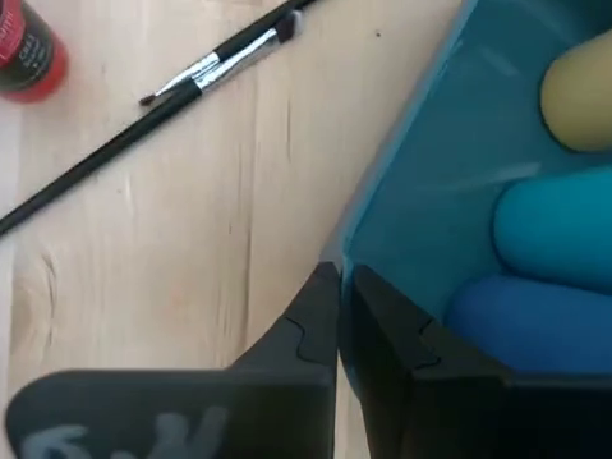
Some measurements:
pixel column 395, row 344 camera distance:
0.07 m
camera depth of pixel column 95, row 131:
0.17 m
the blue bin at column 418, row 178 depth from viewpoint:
0.18 m
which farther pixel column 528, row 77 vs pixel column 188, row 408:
pixel column 528, row 77
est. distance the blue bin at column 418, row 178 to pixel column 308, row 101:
0.06 m
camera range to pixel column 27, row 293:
0.17 m
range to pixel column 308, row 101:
0.18 m
